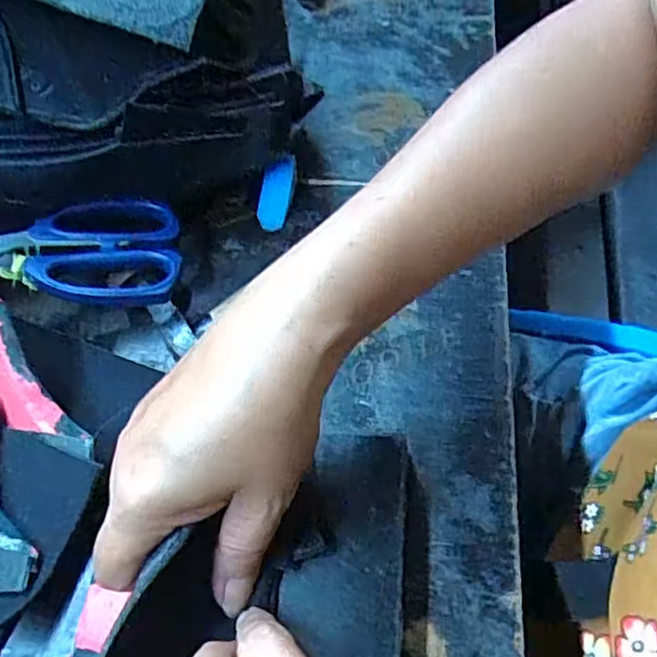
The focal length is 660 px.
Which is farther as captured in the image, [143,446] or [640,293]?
[640,293]

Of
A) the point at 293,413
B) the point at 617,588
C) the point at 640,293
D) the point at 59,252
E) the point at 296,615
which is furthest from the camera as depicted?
the point at 640,293

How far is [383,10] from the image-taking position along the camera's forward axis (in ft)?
1.780

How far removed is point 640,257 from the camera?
26.21 inches

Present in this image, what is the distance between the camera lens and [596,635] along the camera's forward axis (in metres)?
0.329

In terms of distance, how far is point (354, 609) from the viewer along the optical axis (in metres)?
0.272

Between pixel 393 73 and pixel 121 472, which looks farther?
pixel 393 73

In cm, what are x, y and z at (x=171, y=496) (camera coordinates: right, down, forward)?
(-5.6, 6.0, 23.3)

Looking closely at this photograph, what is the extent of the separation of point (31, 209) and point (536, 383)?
357 mm

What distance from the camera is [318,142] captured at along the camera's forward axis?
0.466 meters

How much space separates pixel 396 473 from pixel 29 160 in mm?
254

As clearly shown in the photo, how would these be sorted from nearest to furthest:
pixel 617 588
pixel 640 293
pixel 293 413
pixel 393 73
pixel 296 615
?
pixel 293 413
pixel 296 615
pixel 617 588
pixel 393 73
pixel 640 293

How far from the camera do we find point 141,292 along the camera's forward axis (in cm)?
34.2

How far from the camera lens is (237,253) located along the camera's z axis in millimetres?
411

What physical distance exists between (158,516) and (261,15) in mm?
325

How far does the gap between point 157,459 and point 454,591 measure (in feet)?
0.495

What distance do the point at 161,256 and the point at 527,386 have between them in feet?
0.922

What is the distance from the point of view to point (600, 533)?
368mm

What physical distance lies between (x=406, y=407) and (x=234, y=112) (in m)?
0.189

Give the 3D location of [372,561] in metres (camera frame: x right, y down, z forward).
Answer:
(0.019, 0.102, 0.283)

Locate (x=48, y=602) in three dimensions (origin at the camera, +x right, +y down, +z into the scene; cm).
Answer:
(-13.0, 12.7, 30.0)

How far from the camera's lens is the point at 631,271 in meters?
0.662

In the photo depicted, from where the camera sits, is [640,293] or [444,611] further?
[640,293]
